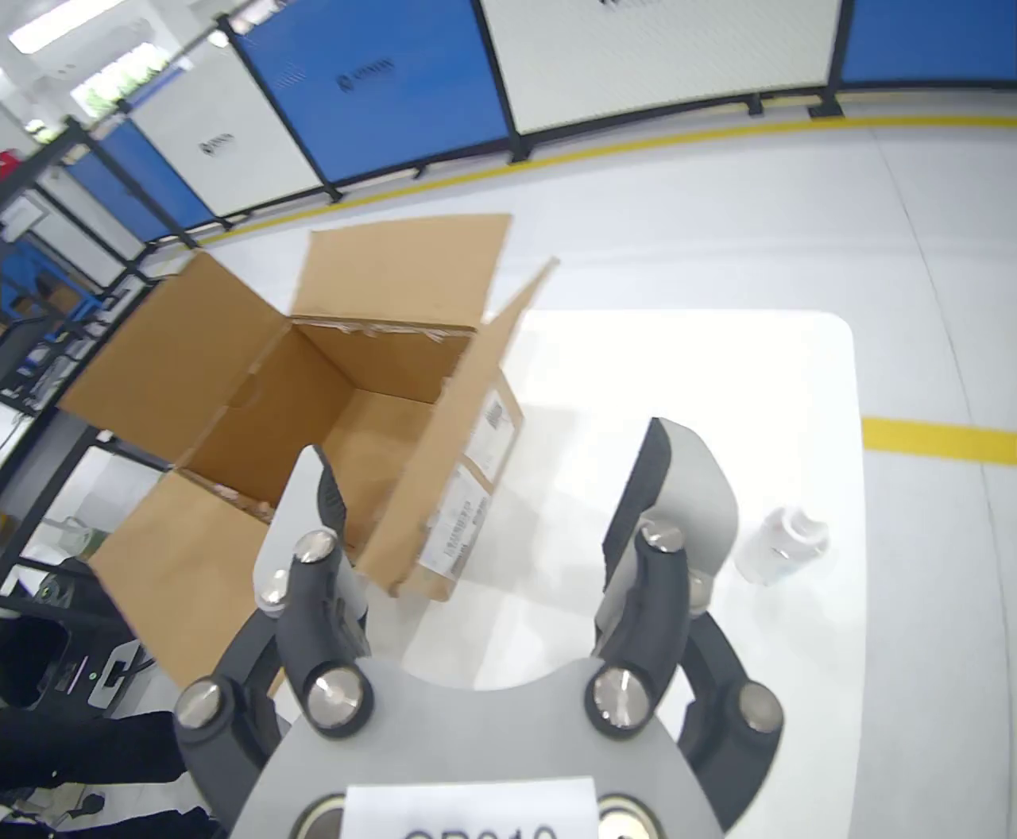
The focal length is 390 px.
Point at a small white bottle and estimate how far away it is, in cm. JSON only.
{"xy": [783, 547], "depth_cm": 25.4}
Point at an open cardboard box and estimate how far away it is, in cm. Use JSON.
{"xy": [383, 357], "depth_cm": 48.5}
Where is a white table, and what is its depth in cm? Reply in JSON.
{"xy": [715, 374], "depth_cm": 43.3}
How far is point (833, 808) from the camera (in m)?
0.23
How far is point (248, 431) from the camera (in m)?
0.48
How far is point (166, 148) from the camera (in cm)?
265.3
